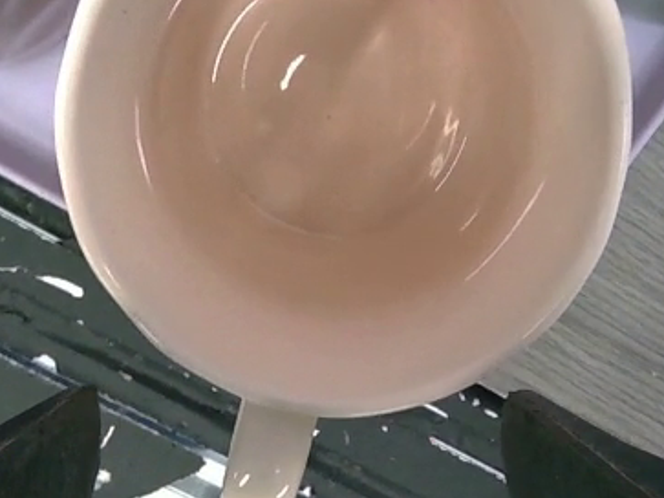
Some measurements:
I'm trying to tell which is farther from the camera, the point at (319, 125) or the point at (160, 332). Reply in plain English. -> That would be the point at (319, 125).
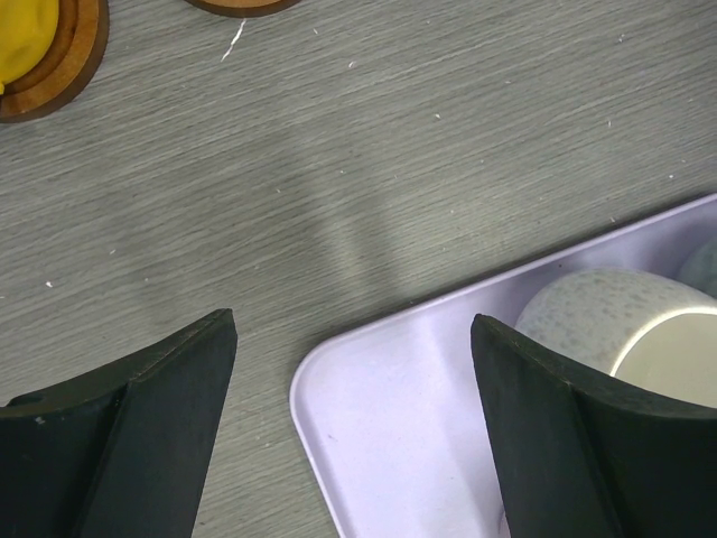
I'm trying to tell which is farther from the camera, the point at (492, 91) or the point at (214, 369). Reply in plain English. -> That would be the point at (492, 91).
